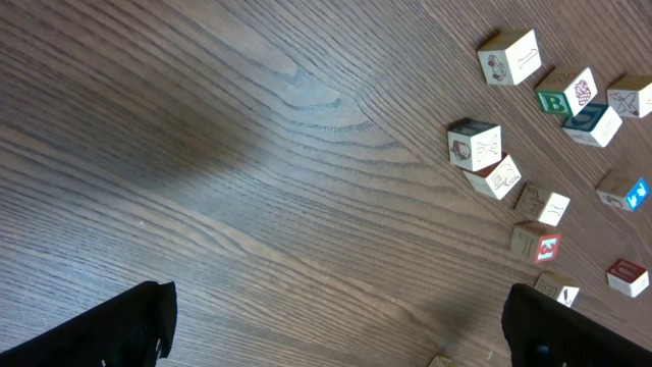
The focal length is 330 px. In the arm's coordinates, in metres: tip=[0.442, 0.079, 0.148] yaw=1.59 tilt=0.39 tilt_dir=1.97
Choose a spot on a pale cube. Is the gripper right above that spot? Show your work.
Pale cube: pixel (566, 90)
Going straight down, the gripper lands at: (247, 166)
Offset right in the picture ≈ 0.269 m
Offset up in the picture ≈ 0.054 m
Picture right, in the arm's axes = (cos(yaw), sin(yaw)) = (cos(1.59), sin(1.59)) = (-0.019, 1.000)
Picture up, in the arm's axes = (-sin(yaw), cos(yaw)) = (-1.000, -0.019)
Move = offset right * picture right + offset up * picture up = 0.269 * (-0.019, 1.000) + 0.054 * (-1.000, -0.019) = (-0.059, 0.268) m
New position = tip + move = (0.442, 0.079) + (-0.059, 0.268) = (0.383, 0.347) m
Distance to move = sqrt((-0.059)^2 + 0.268^2) = 0.274 m
Lined up (within 0.02 m)? 0.274 >= 0.02, so no
